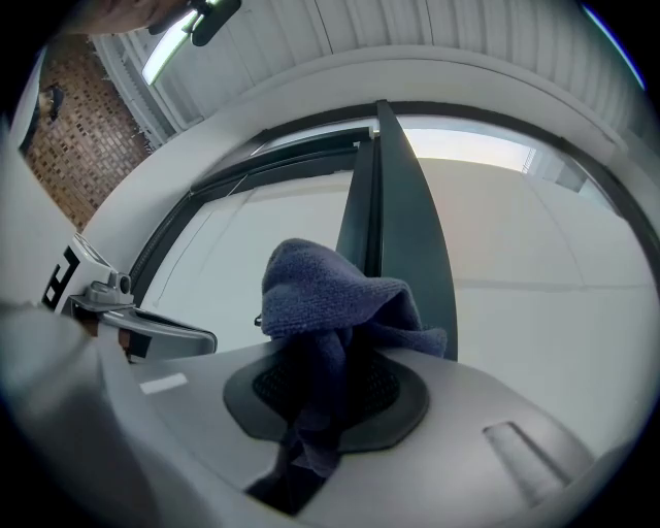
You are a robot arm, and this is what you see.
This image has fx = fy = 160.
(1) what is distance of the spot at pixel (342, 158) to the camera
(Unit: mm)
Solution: Somewhere near 359 millimetres.
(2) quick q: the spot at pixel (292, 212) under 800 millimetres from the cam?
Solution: Yes.
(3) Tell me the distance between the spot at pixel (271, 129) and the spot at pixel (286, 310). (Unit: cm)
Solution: About 153 centimetres, straight-line.
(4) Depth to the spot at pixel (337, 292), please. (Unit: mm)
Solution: It's about 77 millimetres away.
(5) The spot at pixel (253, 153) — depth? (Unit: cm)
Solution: Around 95 centimetres.
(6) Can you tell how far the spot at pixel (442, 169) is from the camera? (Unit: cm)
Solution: Roughly 32 centimetres from the viewpoint.
